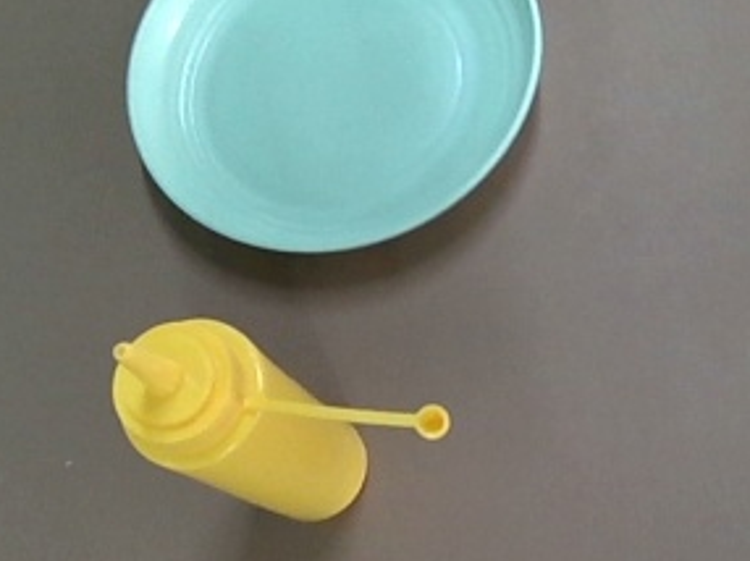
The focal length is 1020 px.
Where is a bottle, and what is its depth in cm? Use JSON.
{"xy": [190, 381], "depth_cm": 29.9}
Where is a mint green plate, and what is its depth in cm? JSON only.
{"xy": [336, 64], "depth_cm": 49.6}
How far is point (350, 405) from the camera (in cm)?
44.6
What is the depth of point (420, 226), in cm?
46.8
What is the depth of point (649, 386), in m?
0.432
